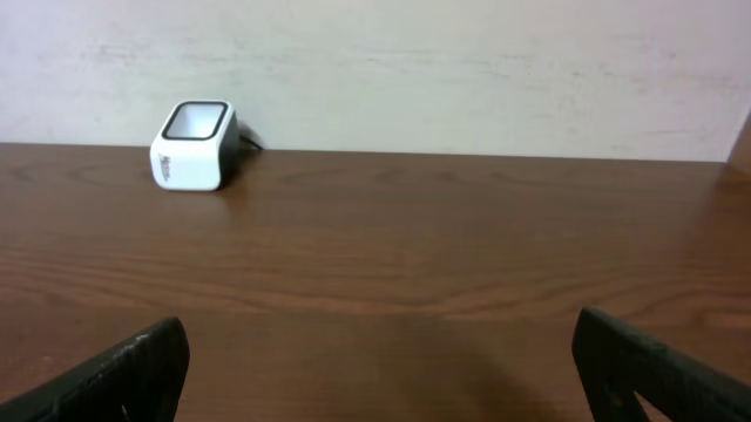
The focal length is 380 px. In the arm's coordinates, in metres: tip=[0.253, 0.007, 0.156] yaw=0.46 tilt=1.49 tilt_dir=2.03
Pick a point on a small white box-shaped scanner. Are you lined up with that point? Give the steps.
Small white box-shaped scanner: pixel (195, 148)
Spot straight below the gripper: below the image
Gap right in the image ≈ -0.221 m
Gap up in the image ≈ 0.375 m
Image right, in the arm's axes = (cos(yaw), sin(yaw)) = (cos(0.46), sin(0.46)) = (0.896, 0.444)
Image up, in the arm's axes = (-sin(yaw), cos(yaw)) = (-0.444, 0.896)
Move = gap right × image right + gap up × image up = -0.221 × (0.896, 0.444) + 0.375 × (-0.444, 0.896) = (-0.365, 0.238) m
New position = tip + move = (0.253, 0.007) + (-0.365, 0.238) = (-0.112, 0.245) m
Length of the move = √((-0.365)² + 0.238²) = 0.436 m
Lined up (within 0.02 m)? 0.436 ≥ 0.02, so no
